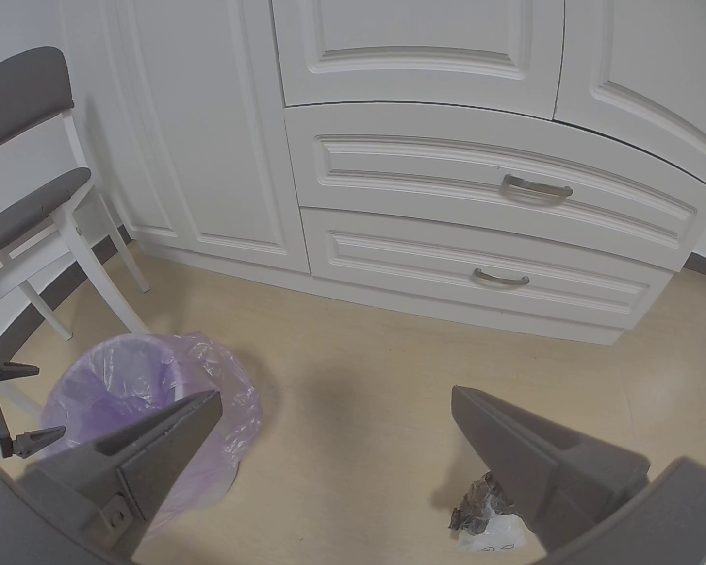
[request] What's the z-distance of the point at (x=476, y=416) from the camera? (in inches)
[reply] Estimated at 3.2 in.
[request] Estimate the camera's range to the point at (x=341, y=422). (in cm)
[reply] Roughly 42.1 cm from the viewpoint.
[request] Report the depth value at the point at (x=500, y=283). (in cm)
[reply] The camera is 43.3 cm from the point at (x=500, y=283).
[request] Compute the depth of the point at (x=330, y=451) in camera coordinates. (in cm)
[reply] Maybe 38.4 cm.
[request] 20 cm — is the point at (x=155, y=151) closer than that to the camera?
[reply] No.
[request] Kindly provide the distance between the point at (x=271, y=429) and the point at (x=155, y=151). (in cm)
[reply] Looks like 67.5 cm.
